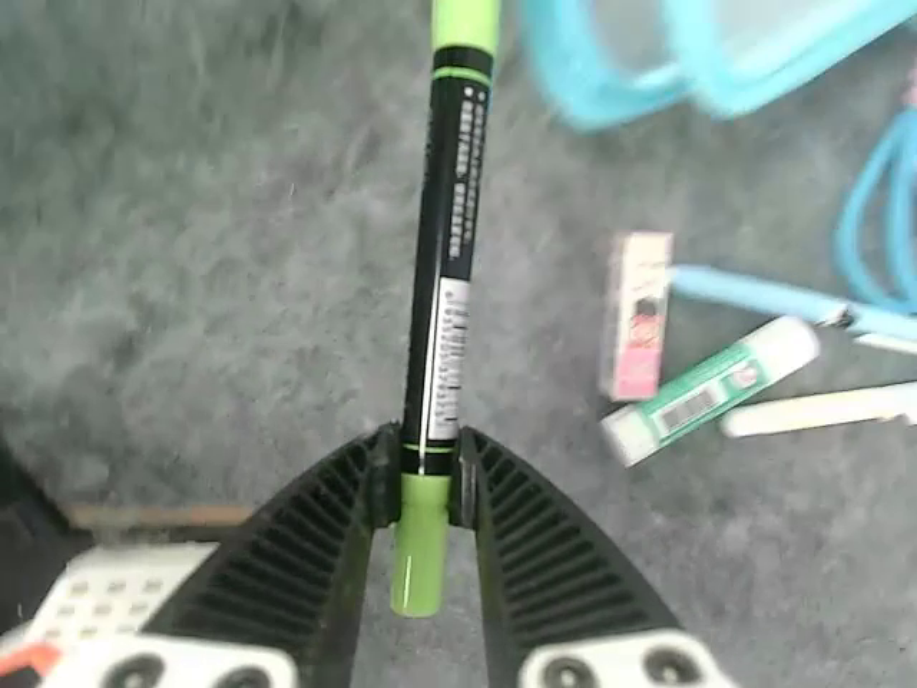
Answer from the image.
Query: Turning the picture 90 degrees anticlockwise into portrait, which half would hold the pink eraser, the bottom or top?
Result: Top
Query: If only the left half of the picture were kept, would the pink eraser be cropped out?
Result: Yes
